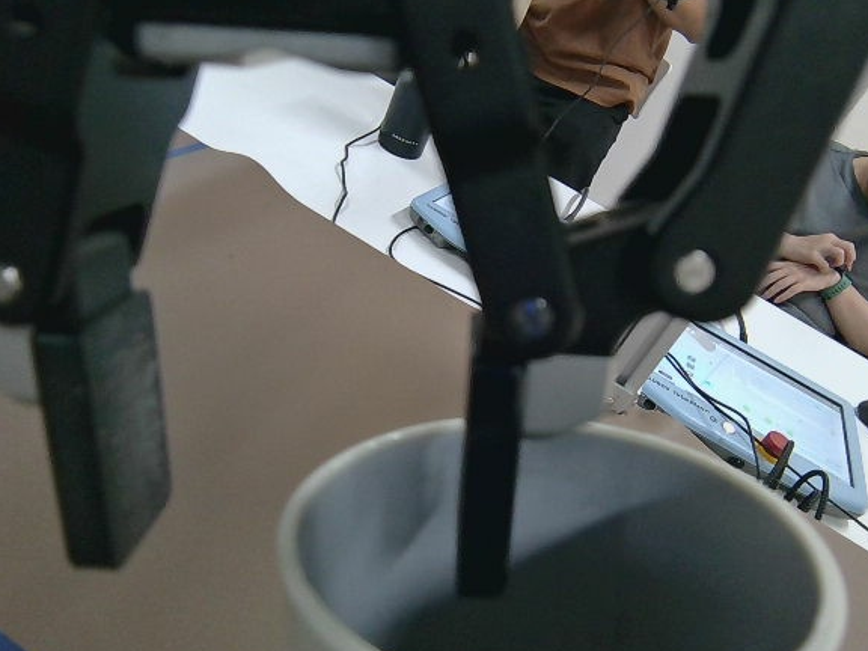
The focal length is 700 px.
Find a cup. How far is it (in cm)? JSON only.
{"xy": [671, 592], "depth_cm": 13.8}
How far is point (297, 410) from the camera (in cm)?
42.2
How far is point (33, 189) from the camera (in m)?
0.084
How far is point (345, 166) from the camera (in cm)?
93.7
